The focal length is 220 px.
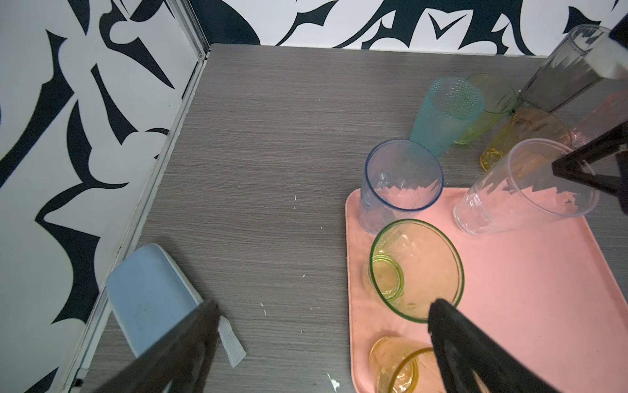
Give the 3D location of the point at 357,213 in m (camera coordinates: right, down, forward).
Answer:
(0.058, 0.040, 0.364)

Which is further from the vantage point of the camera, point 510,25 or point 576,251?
point 510,25

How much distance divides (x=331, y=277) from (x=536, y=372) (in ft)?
0.921

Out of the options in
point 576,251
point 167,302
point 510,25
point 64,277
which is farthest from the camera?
point 510,25

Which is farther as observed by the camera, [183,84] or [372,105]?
[183,84]

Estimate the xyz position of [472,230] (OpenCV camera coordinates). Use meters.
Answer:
(0.226, 0.060, 0.331)

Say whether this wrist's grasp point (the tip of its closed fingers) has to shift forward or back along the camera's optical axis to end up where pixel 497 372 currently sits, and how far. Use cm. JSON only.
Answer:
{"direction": "back", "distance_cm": 3.4}

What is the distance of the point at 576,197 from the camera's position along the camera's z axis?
231mm

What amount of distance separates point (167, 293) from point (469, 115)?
1.531 feet

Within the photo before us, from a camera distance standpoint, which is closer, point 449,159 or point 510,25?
point 449,159

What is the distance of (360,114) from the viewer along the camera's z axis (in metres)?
0.456

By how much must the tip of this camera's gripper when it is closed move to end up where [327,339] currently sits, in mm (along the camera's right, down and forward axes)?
(8, 141, 203)

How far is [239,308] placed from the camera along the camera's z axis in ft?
1.022

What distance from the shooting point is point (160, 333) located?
0.870ft

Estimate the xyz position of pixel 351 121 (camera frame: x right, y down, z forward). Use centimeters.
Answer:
(5.9, -12.5, 44.8)

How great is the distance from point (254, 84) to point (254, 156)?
181mm

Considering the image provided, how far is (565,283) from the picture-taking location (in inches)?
12.67

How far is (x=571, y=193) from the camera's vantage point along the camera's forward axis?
0.235 m

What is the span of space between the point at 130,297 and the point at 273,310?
0.601 ft

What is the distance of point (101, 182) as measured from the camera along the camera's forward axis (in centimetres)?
36.2

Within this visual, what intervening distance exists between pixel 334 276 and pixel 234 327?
0.500 feet

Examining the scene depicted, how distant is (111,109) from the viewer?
37.1cm

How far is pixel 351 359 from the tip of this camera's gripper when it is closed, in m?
0.250

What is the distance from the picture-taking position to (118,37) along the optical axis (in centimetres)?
37.8

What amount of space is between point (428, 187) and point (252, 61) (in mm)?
487

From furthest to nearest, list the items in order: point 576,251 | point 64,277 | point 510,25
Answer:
point 510,25, point 576,251, point 64,277

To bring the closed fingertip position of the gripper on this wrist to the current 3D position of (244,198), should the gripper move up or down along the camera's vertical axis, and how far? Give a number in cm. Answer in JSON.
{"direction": "up", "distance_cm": 3.3}
